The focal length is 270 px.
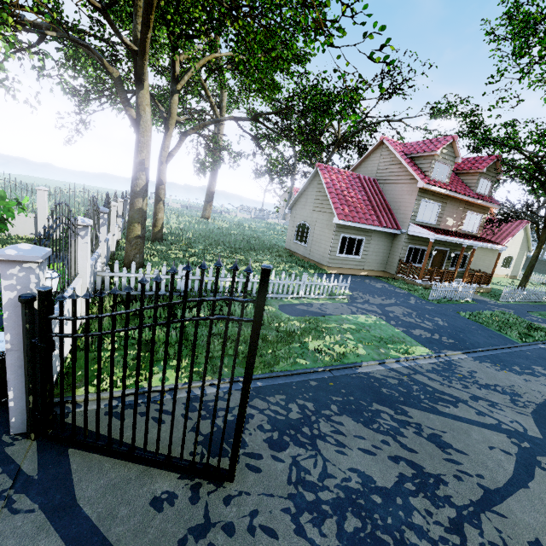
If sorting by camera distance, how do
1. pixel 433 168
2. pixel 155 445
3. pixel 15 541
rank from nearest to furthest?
pixel 15 541
pixel 155 445
pixel 433 168

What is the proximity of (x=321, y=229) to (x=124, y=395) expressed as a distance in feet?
52.1

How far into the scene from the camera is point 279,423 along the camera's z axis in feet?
15.6

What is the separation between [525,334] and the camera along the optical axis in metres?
12.2

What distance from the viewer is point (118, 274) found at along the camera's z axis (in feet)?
27.2

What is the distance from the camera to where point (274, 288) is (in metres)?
10.7

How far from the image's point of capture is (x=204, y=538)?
2965 millimetres

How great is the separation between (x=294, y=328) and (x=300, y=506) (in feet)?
16.4

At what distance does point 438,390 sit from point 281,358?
390 cm

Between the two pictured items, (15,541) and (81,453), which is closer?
(15,541)

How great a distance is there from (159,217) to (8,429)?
12.8m

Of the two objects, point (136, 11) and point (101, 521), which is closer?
point (101, 521)

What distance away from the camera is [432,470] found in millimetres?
4332

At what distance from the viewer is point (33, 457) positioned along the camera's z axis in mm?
3486

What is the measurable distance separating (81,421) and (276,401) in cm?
320

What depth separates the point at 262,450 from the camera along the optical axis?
4.15 metres

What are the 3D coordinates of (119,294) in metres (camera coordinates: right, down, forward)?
(-4.97, 0.71, 8.85)

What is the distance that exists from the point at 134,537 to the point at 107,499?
57 centimetres

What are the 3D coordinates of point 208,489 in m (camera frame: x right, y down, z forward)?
(-0.82, 2.75, 3.48)

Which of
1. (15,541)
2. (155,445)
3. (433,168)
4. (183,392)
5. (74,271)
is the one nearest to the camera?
(15,541)

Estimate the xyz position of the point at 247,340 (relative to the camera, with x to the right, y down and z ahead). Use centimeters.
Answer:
(-67, 180, 725)

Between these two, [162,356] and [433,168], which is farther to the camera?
[433,168]

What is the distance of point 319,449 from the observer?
4363 mm
